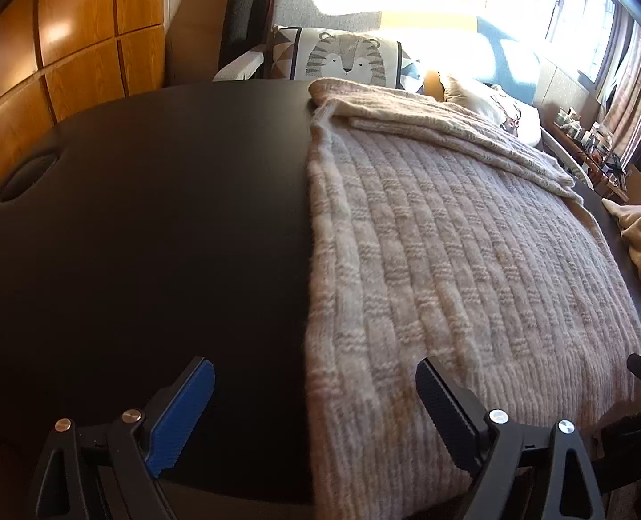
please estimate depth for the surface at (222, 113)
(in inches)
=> Approximately 12.3 in.
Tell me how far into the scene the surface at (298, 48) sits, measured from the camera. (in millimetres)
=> About 666 mm.
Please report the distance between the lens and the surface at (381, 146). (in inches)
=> The depth is 10.1 in.
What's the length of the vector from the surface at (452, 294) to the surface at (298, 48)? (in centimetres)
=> Around 87.1 cm, point to point.
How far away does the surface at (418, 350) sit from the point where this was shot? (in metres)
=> The depth is 0.125 m.
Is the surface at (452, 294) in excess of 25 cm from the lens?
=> Nope
